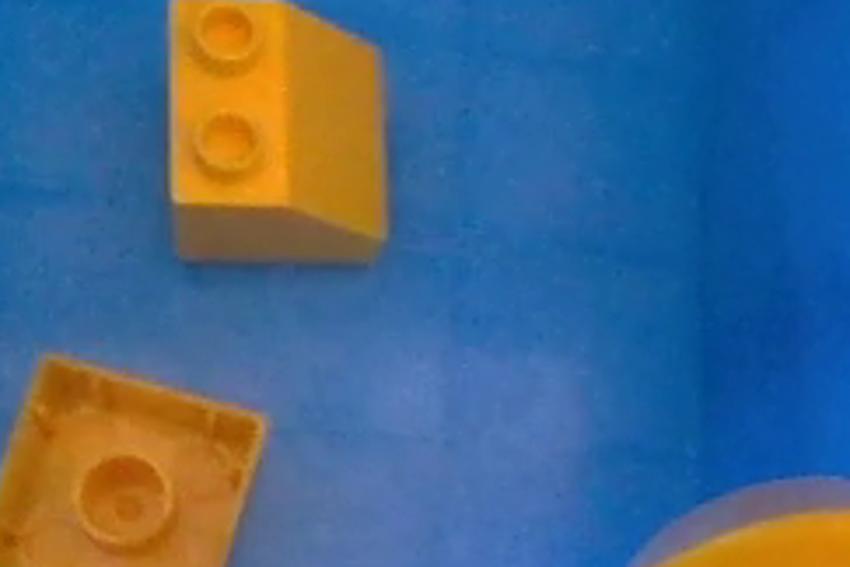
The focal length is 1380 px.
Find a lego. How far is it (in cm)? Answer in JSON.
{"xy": [124, 481], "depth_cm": 19.1}
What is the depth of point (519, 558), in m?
0.224
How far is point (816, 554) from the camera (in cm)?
6.7
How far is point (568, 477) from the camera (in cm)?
22.9
